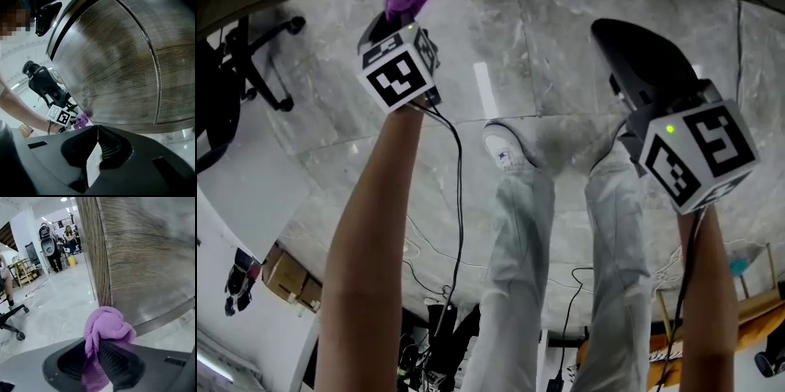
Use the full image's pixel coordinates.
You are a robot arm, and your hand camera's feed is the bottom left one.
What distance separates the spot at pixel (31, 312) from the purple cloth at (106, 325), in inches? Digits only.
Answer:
34.7
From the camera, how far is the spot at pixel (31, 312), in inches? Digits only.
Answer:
24.4
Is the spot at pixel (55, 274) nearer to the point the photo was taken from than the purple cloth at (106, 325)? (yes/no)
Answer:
no
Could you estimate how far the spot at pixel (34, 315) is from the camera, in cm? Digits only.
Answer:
58.3
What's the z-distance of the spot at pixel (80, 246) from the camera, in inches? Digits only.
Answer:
97.9
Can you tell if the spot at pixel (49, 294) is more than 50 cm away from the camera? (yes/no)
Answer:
yes
